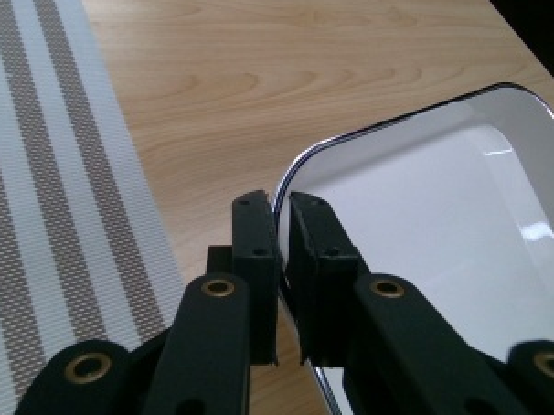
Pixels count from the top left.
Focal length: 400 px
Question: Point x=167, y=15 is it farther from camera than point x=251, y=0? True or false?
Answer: False.

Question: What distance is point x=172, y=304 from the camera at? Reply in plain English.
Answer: That's 6.5 inches.

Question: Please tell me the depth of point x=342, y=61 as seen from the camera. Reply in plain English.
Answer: 12.0 inches from the camera.

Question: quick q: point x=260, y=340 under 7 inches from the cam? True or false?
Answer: True.

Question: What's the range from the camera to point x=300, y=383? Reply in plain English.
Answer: Approximately 6.9 inches.

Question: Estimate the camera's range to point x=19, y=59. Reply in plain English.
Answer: I'd say 7.3 inches.

